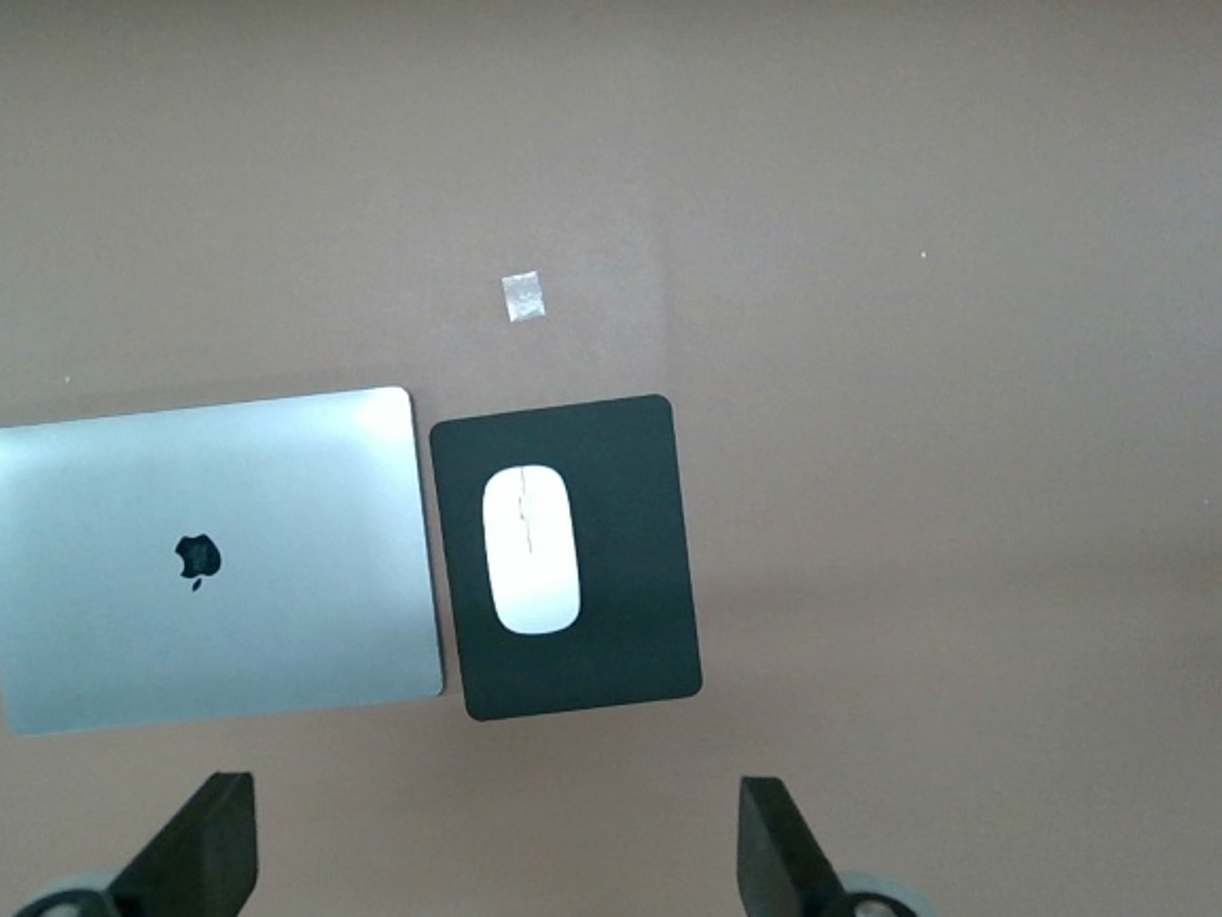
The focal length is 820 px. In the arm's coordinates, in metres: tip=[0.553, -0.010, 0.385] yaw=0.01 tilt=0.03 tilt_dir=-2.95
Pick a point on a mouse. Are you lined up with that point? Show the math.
Mouse: at (528, 513)
Going straight down, the gripper lands at: (553, 525)
Offset right in the picture ~ -0.016 m
Offset up in the picture ~ 0.008 m
Picture right, in the arm's axes = (cos(yaw), sin(yaw)) = (cos(0.01), sin(0.01)) = (1.000, 0.010)
Picture up, in the arm's axes = (-sin(yaw), cos(yaw)) = (-0.010, 1.000)
Move = offset right * picture right + offset up * picture up = -0.016 * (1.000, 0.010) + 0.008 * (-0.010, 1.000) = (-0.016, 0.008) m
New position = tip + move = (0.553, -0.010) + (-0.016, 0.008) = (0.537, -0.002) m
Distance to move = sqrt((-0.016)**2 + 0.008**2) = 0.018 m
Lined up (within 0.02 m)? 0.018 < 0.02, so yes
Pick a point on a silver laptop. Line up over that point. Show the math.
Silver laptop: at (202, 562)
Going straight down, the gripper lands at: (553, 525)
Offset right in the picture ~ -0.234 m
Offset up in the picture ~ -0.019 m
Picture right, in the arm's axes = (cos(yaw), sin(yaw)) = (cos(0.01), sin(0.01)) = (1.000, 0.010)
Picture up, in the arm's axes = (-sin(yaw), cos(yaw)) = (-0.010, 1.000)
Move = offset right * picture right + offset up * picture up = -0.234 * (1.000, 0.010) + (-0.019) * (-0.010, 1.000) = (-0.234, -0.021) m
New position = tip + move = (0.553, -0.010) + (-0.234, -0.021) = (0.319, -0.031) m
Distance to move = sqrt((-0.234)**2 + (-0.021)**2) = 0.235 m
Lined up before the move (within 0.02 m)? 0.235 >= 0.02, so no
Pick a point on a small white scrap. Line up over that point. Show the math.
Small white scrap: at (524, 291)
Going straight down, the gripper lands at: (553, 525)
Offset right in the picture ~ -0.015 m
Offset up in the picture ~ 0.154 m
Picture right, in the arm's axes = (cos(yaw), sin(yaw)) = (cos(0.01), sin(0.01)) = (1.000, 0.010)
Picture up, in the arm's axes = (-sin(yaw), cos(yaw)) = (-0.010, 1.000)
Move = offset right * picture right + offset up * picture up = -0.015 * (1.000, 0.010) + 0.154 * (-0.010, 1.000) = (-0.017, 0.154) m
New position = tip + move = (0.553, -0.010) + (-0.017, 0.154) = (0.536, 0.144) m
Distance to move = sqrt((-0.017)**2 + 0.154**2) = 0.155 m
Lined up before the move (within 0.02 m)? 0.155 >= 0.02, so no
